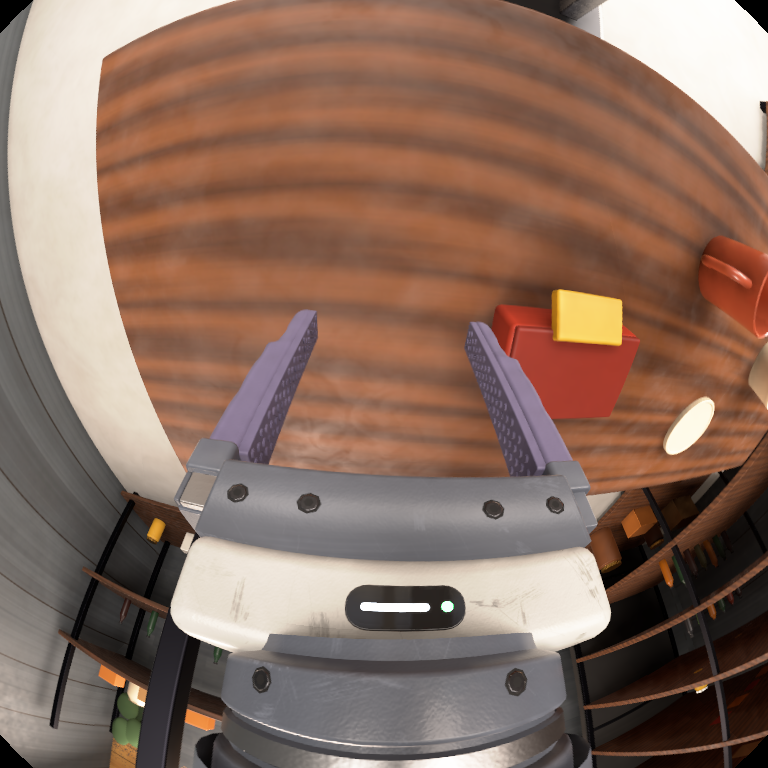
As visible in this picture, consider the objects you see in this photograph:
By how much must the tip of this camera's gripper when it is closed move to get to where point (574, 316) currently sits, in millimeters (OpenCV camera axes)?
(142, -23, 42)

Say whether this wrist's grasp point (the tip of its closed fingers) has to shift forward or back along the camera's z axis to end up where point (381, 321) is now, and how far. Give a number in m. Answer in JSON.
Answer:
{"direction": "forward", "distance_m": 0.110}

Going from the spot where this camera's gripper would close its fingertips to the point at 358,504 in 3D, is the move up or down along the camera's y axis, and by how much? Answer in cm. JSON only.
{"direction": "down", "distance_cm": 5.3}

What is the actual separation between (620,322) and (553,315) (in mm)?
67

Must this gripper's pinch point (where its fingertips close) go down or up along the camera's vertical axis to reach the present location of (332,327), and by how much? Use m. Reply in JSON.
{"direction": "up", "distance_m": 0.022}

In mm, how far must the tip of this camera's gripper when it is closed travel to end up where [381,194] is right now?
125

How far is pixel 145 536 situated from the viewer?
220.6 cm

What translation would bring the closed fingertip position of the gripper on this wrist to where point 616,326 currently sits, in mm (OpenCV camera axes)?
(188, -18, 42)

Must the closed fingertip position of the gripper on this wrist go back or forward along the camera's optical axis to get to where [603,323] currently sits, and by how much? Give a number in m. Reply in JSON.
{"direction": "forward", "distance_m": 0.042}

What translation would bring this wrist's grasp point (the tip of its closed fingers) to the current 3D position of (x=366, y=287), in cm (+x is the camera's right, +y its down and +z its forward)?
(-2.0, -5.2, 9.1)

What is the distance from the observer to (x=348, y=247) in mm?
236

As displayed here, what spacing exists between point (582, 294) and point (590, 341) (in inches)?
1.49

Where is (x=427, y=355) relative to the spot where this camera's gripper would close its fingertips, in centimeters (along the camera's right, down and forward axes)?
(3.6, 0.3, 12.9)

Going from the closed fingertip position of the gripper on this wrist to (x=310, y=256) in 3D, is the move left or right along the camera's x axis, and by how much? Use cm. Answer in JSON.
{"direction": "left", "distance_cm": 6.6}

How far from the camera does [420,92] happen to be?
16.0cm

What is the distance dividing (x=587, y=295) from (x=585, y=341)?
3.7 cm

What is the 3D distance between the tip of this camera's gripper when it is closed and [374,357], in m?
0.132

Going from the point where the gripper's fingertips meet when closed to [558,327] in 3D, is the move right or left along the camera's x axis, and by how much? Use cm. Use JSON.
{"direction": "right", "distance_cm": 12.8}

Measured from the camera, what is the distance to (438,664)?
2.6 centimetres

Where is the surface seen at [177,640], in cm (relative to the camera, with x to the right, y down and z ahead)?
(-24.3, 30.2, 22.2)
